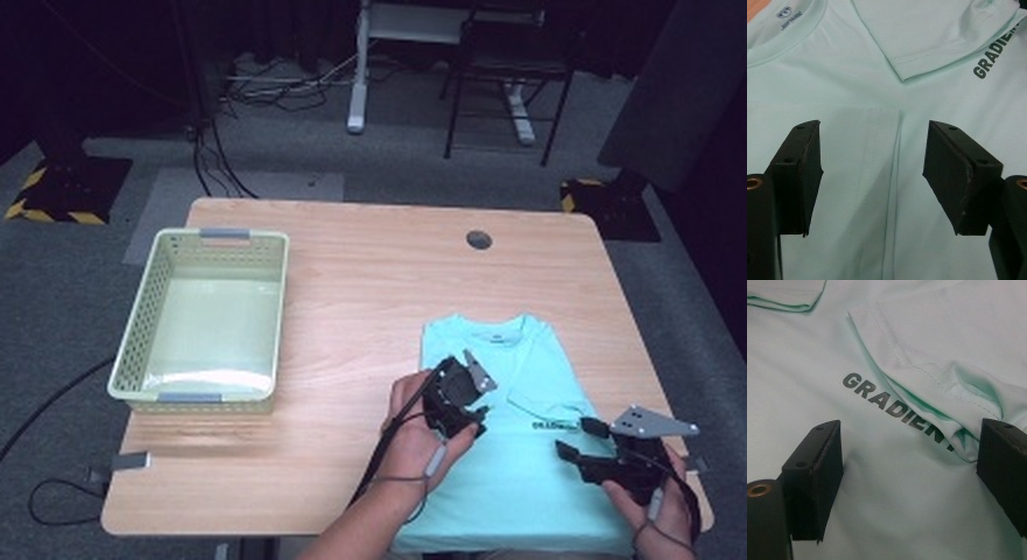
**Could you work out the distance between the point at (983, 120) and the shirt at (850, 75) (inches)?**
They're about 4 inches apart.

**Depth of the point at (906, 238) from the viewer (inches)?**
Its depth is about 5 inches.

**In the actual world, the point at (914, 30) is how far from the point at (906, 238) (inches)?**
~6 inches

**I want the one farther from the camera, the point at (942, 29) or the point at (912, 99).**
It would be the point at (942, 29).

